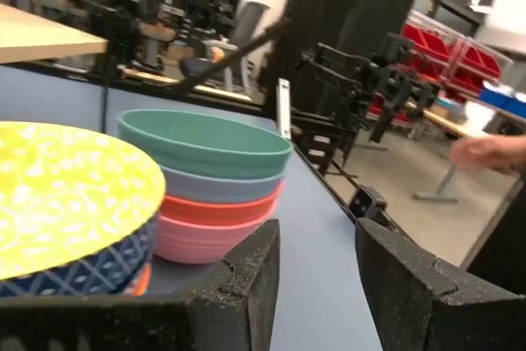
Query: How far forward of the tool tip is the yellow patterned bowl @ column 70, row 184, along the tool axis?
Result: Approximately 7.4 cm.
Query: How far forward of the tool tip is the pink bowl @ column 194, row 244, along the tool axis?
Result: Approximately 13.2 cm.
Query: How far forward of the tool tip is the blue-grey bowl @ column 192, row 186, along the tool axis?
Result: Approximately 12.5 cm.
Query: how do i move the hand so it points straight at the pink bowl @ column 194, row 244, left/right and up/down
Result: Move 9.0 cm left and 8.7 cm down to align with the pink bowl @ column 194, row 244.
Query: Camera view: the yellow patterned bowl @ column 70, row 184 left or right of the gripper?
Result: Left, that's it.
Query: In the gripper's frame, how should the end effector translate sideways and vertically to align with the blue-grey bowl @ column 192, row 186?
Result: To line the gripper up with the blue-grey bowl @ column 192, row 186 in its own frame, it should move 8.4 cm left and 3.2 cm down.
